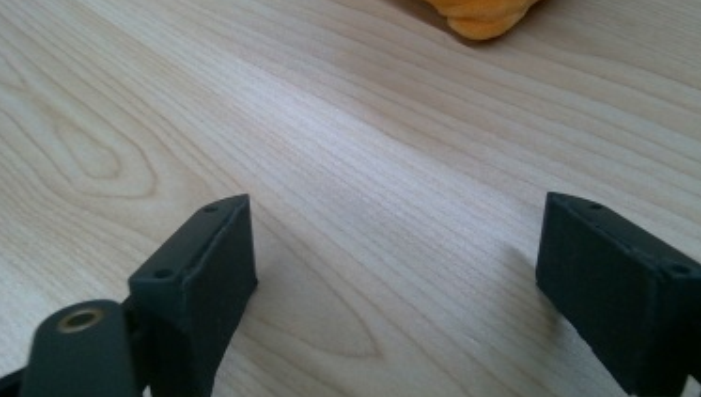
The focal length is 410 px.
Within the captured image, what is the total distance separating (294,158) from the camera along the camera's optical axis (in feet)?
0.417

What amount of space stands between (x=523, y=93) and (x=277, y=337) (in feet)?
0.363

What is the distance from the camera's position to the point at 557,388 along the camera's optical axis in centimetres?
9.5

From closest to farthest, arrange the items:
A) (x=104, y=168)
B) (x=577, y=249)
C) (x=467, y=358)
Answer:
(x=577, y=249) → (x=467, y=358) → (x=104, y=168)

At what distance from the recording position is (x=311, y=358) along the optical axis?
100mm

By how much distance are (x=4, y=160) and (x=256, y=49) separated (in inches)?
3.45

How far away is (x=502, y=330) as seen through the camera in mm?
102

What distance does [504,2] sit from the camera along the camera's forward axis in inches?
5.16

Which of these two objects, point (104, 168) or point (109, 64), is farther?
point (109, 64)

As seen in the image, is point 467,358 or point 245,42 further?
point 245,42

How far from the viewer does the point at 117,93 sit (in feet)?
0.464

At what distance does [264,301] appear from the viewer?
4.20 inches

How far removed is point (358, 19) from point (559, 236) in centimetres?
11.4

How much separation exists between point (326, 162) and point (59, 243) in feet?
0.257

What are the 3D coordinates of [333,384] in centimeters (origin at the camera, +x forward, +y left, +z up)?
(9.7, 0.4, -4.4)

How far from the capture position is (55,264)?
0.370 ft

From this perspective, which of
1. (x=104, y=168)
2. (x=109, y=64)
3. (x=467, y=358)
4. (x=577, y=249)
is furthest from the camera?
(x=109, y=64)

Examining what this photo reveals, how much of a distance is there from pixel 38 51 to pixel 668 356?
0.667 feet

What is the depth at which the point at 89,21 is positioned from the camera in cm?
16.0

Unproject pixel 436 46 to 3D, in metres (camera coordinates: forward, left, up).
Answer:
(0.149, -0.032, 0.056)

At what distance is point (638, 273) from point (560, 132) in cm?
7.9

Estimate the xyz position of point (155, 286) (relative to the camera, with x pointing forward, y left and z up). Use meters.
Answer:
(0.060, 0.028, -0.013)

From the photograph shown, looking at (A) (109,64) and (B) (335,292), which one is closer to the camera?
(B) (335,292)
